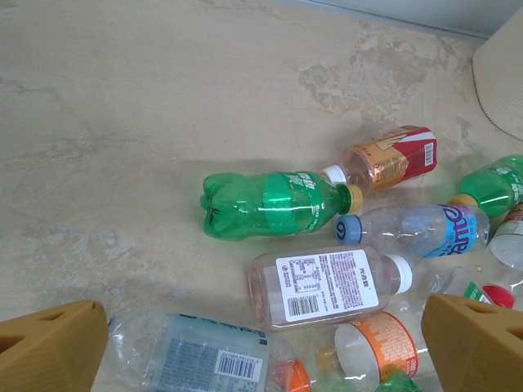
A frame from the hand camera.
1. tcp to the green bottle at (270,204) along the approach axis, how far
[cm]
17.5
